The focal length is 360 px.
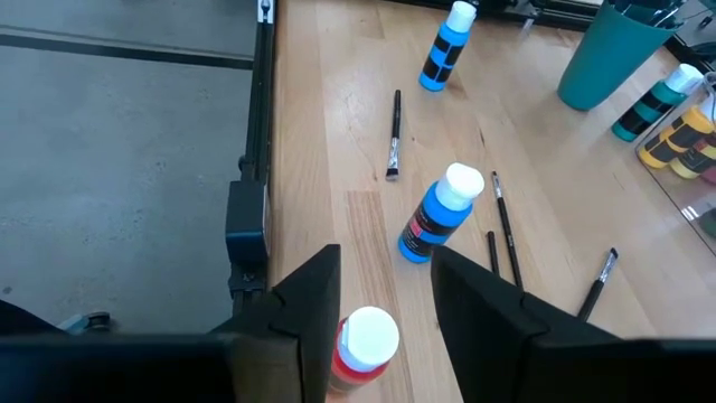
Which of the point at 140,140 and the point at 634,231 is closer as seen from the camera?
the point at 634,231

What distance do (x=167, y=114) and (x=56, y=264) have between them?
0.636 metres

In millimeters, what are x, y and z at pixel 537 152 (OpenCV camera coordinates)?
(214, -54, 428)

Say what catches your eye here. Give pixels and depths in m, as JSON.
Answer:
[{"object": "red-orange bottle", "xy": [363, 343], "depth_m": 0.167}]

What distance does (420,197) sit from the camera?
35.4 cm

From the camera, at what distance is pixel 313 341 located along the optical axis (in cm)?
6.8

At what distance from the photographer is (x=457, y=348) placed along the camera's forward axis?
0.285 feet

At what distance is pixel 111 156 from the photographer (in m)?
1.224

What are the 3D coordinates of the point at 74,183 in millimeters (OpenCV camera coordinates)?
(-893, -50, 1143)

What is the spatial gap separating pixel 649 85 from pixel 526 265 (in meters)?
0.472

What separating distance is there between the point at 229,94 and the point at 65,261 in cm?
82.9

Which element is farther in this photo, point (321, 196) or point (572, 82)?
point (572, 82)

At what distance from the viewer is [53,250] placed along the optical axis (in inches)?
39.96

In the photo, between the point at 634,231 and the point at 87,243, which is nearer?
the point at 634,231

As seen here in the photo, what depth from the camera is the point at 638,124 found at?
0.458 m

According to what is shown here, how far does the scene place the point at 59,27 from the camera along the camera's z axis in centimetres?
152.5

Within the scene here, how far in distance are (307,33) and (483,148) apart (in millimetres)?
268

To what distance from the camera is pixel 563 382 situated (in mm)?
50
